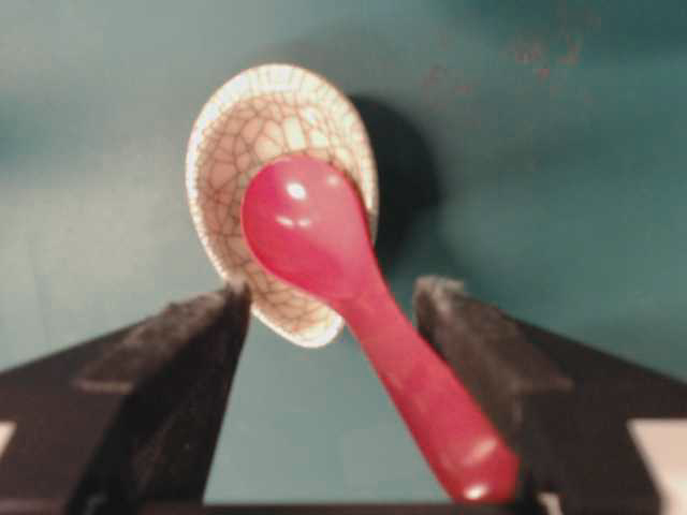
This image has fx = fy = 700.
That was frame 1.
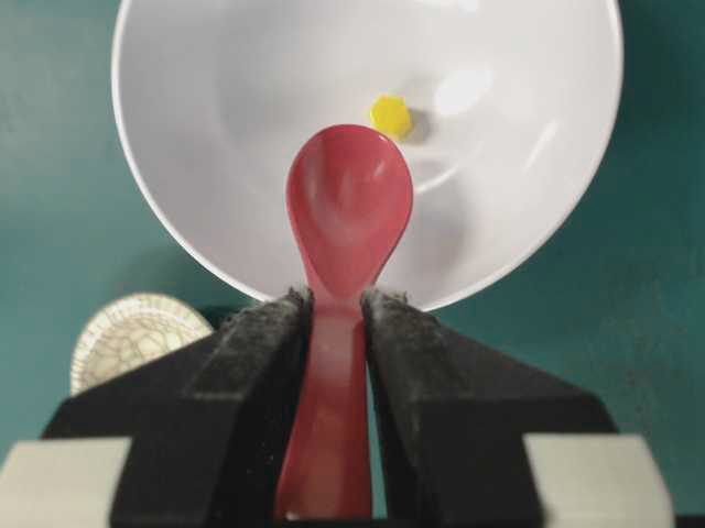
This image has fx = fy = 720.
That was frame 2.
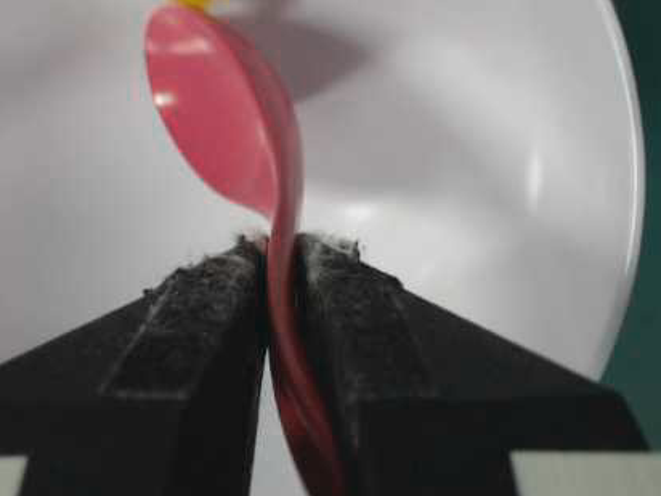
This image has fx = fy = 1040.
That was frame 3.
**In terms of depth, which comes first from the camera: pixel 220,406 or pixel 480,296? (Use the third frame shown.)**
Pixel 220,406 is nearer the lens.

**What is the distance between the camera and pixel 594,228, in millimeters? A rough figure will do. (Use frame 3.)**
180 millimetres.

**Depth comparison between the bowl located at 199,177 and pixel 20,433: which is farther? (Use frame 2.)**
pixel 20,433

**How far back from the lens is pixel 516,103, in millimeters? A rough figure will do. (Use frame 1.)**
Approximately 229 millimetres.

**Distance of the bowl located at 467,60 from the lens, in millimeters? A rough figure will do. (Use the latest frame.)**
It's roughly 211 millimetres from the lens.

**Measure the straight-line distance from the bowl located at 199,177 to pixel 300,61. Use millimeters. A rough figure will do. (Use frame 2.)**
60 millimetres

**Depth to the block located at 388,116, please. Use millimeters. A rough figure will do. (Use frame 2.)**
The camera is 248 millimetres from the block located at 388,116.

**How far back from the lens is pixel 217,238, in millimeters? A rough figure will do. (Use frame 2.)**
Somewhere near 229 millimetres.

